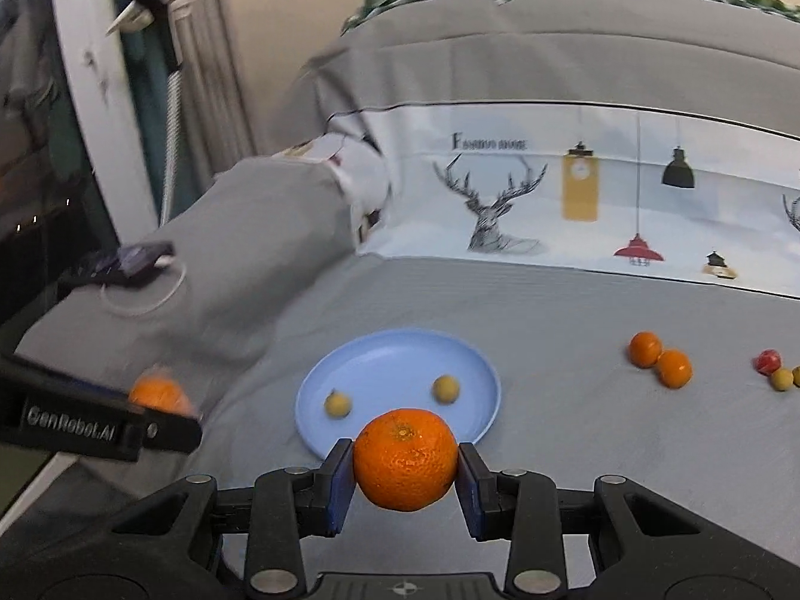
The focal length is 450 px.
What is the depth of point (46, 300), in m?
1.40
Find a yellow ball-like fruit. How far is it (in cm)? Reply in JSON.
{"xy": [336, 404], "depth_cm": 43.3}
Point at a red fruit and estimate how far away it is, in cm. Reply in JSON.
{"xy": [768, 363], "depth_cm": 38.8}
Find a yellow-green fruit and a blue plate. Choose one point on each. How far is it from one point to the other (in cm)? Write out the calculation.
Yellow-green fruit: at (446, 387), depth ≈ 43.4 cm
Blue plate: at (386, 371), depth ≈ 48.3 cm
Offset across the image ≈ 6.2 cm
Depth offset = 48.3 - 43.4 = 4.9 cm
Distance = sqrt(offset across the image^2 + depth offset^2) = sqrt(6.2^2 + 4.9^2) = 7.9 cm
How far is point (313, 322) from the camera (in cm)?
58.5
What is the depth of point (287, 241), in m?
0.54
